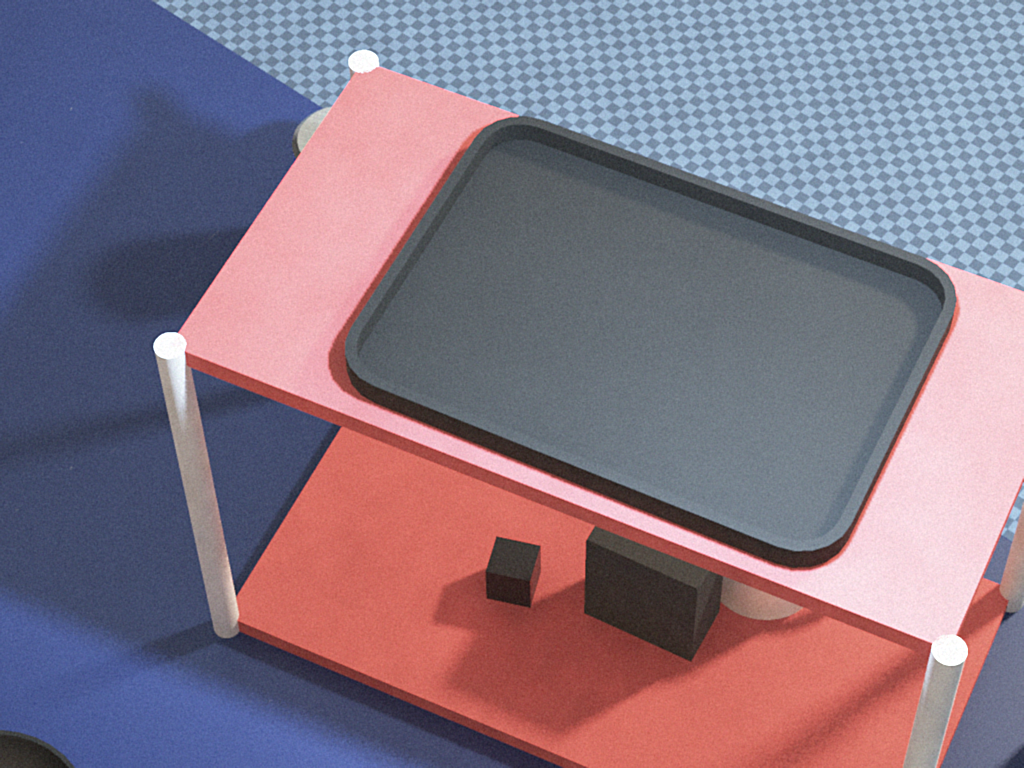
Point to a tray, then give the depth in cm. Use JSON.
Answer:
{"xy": [655, 338], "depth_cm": 139.1}

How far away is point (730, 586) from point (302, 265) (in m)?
0.370

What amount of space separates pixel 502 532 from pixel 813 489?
37.5cm

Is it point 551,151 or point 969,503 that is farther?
point 551,151

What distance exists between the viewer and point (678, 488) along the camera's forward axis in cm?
133.4

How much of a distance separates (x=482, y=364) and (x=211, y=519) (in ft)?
0.779

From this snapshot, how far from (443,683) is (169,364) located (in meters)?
0.322

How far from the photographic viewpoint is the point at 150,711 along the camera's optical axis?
161.0 cm

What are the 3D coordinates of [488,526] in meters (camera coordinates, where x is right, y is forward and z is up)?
(-0.015, 1.671, -0.093)

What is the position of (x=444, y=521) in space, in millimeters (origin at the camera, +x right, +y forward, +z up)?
(-44, 1673, -90)

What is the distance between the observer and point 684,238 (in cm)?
143.1

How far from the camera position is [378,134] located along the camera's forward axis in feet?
4.863

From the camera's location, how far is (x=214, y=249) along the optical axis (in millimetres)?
1825

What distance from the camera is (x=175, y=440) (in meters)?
1.461

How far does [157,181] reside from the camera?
1862 mm

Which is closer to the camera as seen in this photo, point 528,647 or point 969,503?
point 969,503

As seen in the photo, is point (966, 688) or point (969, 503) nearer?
point (969, 503)

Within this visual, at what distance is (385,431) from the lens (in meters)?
1.363
